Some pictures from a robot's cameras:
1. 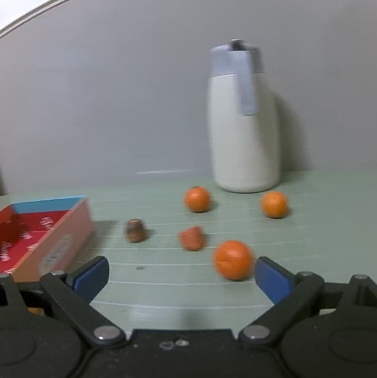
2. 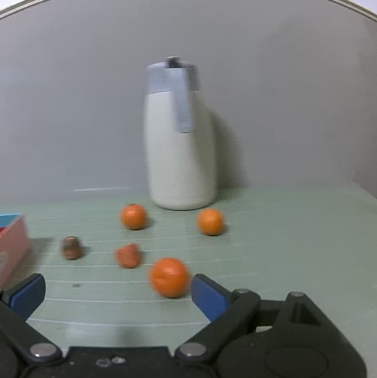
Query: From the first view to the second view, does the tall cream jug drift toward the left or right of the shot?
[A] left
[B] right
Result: A
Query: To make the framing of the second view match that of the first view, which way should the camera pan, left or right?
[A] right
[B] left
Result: B
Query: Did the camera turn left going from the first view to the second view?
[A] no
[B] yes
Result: A
